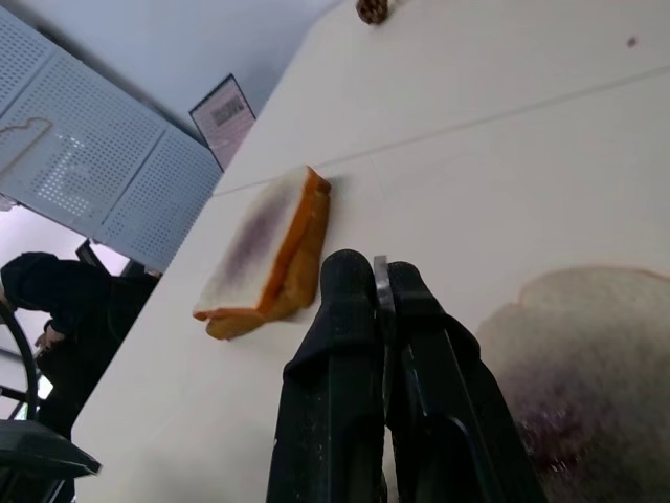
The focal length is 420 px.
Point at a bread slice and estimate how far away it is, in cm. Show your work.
Location: (245, 283)
Edges: (228, 316), (309, 169)
Size in the image = sqrt((309 - 228)^2 + (316 - 169)^2) = 168 px
Real size ≈ 12.9 cm
Depth = focal length * real size / size in the image = 420 * 12.9 / 168 = 32.2 cm
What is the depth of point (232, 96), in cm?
96.7
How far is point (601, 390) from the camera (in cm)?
11.9
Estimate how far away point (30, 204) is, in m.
1.29
